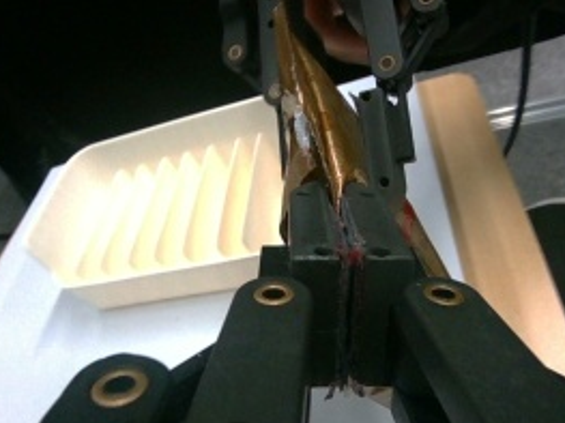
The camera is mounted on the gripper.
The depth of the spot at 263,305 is 71 millimeters.
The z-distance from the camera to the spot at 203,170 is 414 millimeters.
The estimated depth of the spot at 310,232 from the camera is 89 millimeters.
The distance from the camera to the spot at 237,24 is 166 millimeters.
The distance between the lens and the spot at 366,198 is 99 millimeters.
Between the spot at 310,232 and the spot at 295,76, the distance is 59 millimeters.
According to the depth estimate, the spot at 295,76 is 130 millimeters from the camera.
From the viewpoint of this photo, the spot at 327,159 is 117 millimeters away.
